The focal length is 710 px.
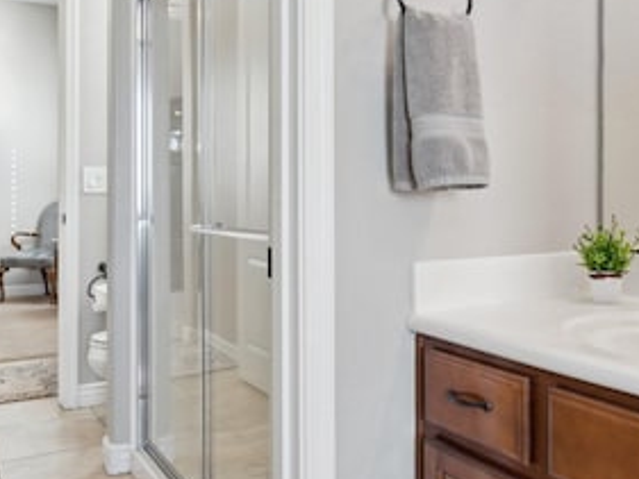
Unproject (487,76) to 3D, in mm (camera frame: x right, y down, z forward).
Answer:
(373, -361, 1519)

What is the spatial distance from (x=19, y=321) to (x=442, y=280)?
5.25 meters

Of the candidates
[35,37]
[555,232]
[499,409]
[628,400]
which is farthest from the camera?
[35,37]

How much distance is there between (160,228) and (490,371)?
1712 mm

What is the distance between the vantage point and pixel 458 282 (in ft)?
4.93

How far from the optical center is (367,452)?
1441 millimetres

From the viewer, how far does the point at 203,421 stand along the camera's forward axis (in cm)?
237

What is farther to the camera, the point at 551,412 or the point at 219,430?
the point at 219,430

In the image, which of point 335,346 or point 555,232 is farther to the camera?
point 555,232

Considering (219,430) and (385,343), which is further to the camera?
(219,430)

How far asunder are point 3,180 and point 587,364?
7300mm

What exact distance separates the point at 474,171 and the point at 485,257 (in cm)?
26

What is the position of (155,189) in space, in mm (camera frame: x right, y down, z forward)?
(-603, -193, 2719)

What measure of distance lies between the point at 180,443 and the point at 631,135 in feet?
5.87

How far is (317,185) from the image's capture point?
1344 mm

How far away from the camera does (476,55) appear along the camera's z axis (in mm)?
1425

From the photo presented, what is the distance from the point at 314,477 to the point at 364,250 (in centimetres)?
44

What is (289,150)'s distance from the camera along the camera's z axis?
53.5 inches

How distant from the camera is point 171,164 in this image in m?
2.60

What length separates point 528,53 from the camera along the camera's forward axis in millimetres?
1582

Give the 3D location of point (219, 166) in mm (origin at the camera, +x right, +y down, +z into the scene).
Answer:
(-311, -236, 2292)

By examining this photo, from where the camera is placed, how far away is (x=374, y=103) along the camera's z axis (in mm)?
1407

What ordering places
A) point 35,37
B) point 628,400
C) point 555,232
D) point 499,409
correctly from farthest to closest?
point 35,37, point 555,232, point 499,409, point 628,400
